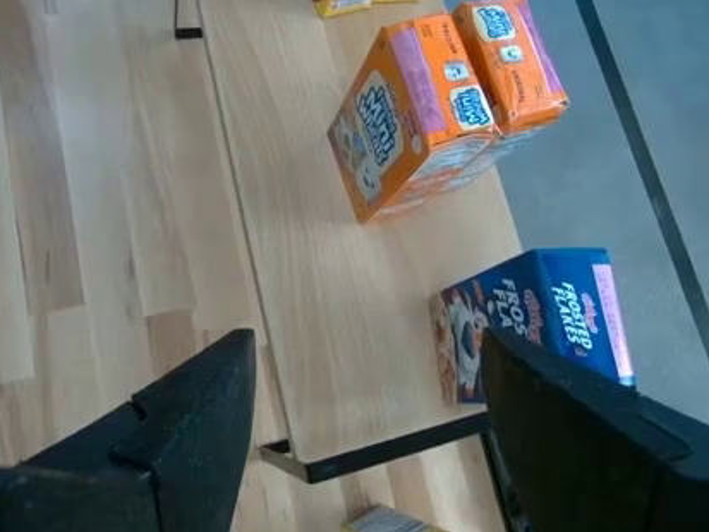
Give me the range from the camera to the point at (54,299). Approx. 442 mm.
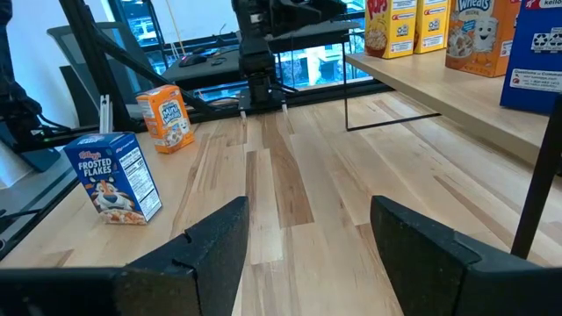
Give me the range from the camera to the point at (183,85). Approx. 1056 mm.
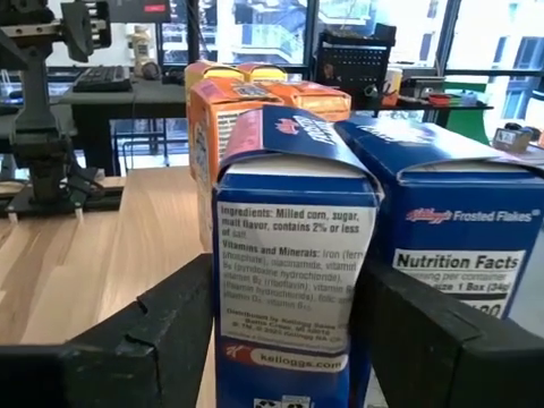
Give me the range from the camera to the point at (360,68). Approx. 2252 mm.
